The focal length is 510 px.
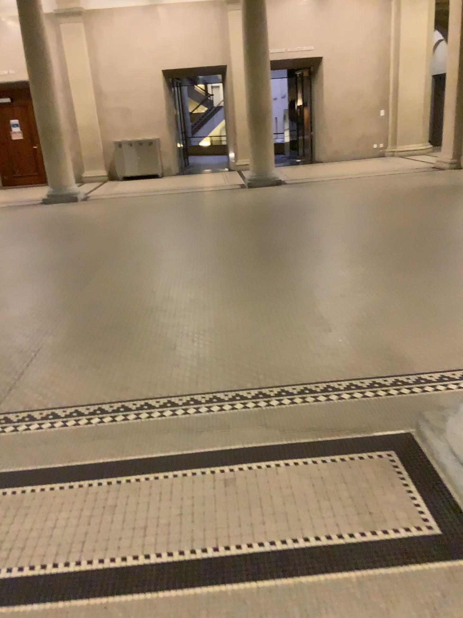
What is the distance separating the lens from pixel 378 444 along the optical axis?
7.38 ft

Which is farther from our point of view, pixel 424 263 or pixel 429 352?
pixel 424 263

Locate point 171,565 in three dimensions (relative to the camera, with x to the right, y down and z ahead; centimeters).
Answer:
(-20, 88, 173)

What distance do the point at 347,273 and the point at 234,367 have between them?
1.95m

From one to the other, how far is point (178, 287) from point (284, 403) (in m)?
2.17

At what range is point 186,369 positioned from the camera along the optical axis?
10.1ft

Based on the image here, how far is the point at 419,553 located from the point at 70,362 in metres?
2.35

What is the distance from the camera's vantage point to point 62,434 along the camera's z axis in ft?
8.32

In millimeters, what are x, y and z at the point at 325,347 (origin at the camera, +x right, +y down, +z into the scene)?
(594, 283, 3207)

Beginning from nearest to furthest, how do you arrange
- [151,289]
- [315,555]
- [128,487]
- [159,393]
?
[315,555] < [128,487] < [159,393] < [151,289]

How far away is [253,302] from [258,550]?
2486 mm

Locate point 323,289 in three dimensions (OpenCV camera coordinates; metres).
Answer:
(0.76, -0.10, 4.23)

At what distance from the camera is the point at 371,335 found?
3.32 metres

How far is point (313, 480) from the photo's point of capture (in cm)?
207

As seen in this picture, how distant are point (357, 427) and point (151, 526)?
3.39 ft

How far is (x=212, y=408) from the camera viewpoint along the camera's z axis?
8.71ft

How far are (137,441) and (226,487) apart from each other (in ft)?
1.84

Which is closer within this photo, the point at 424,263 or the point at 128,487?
the point at 128,487

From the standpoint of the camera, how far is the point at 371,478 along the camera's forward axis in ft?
6.73

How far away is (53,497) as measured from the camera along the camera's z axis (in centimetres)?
208

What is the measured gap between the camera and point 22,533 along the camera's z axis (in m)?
1.91

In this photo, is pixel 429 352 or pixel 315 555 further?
pixel 429 352

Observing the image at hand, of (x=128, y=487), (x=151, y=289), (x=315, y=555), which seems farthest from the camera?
(x=151, y=289)
